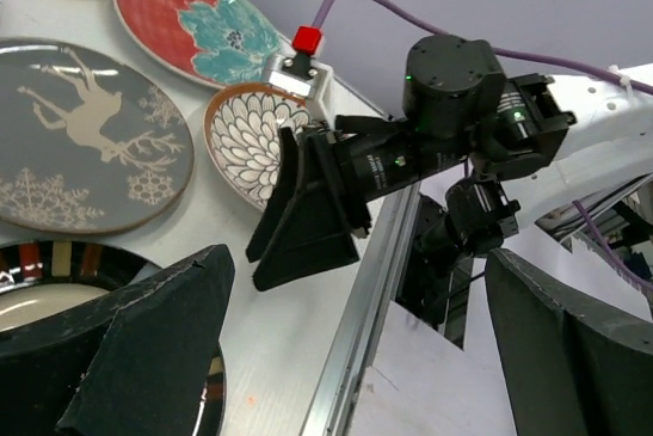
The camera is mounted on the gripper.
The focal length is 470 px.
[request] Right or left: which way to slide the gripper toward the black-rimmed plate at pixel (49, 277)? Reply in plain English.
[reply] Aligning the TCP with the black-rimmed plate at pixel (49, 277) requires a shift to the left.
[request] Does the TCP fall short of the black-rimmed plate at pixel (49, 277) after 4 centimeters along its heading?
[reply] yes
